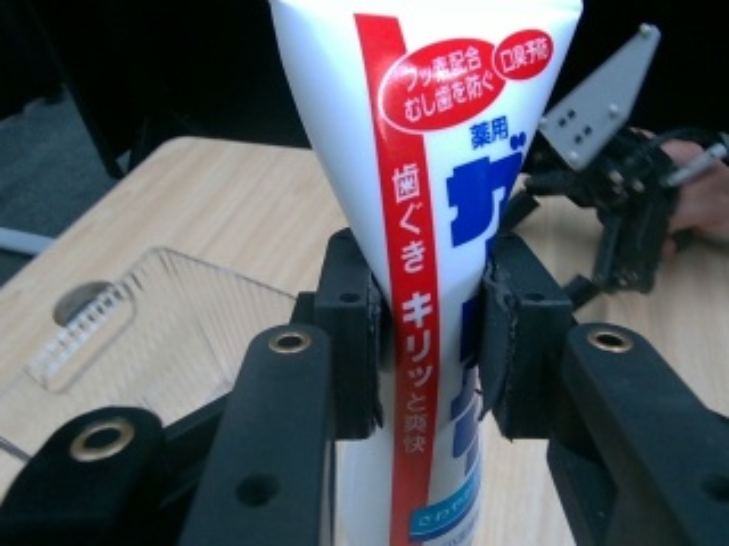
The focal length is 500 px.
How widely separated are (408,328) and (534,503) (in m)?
0.224

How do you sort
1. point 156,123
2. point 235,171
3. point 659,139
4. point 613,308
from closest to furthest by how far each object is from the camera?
point 659,139 < point 613,308 < point 235,171 < point 156,123

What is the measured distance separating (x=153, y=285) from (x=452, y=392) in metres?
0.220

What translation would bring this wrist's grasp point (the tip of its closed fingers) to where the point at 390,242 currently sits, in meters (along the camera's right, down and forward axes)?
(-0.011, -0.007, -0.027)

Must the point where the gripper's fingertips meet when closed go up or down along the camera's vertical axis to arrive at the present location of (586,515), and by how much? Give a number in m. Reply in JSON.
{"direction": "down", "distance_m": 0.031}

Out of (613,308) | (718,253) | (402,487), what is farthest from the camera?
(718,253)

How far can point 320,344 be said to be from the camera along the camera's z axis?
7.4 cm

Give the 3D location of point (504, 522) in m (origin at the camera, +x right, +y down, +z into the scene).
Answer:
(0.075, 0.133, 0.258)

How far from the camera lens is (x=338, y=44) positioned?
0.072 m

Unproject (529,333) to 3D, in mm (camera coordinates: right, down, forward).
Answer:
(27, 10, 79)

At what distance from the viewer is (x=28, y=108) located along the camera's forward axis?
2.077 m

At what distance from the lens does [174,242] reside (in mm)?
444

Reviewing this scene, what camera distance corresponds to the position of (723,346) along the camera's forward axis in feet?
1.056

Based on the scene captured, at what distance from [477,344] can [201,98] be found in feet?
4.240

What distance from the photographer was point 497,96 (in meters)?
0.077

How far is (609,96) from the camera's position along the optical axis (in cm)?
28.2

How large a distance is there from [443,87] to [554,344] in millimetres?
45

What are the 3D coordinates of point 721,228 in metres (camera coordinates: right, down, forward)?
(0.262, -0.033, 0.349)

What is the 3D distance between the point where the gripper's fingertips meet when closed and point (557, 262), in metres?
0.311

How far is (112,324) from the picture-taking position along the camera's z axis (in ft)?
0.842

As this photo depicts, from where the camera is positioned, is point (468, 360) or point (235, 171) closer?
point (468, 360)

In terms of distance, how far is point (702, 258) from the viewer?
1.244 ft

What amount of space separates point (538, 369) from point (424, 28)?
5.7cm

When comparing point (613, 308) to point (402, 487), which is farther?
point (613, 308)

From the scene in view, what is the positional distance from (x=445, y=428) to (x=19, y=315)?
1.354 feet

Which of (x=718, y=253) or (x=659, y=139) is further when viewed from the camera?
(x=718, y=253)

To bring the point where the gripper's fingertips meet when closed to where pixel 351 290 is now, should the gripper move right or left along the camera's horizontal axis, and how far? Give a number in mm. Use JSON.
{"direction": "left", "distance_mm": 17}
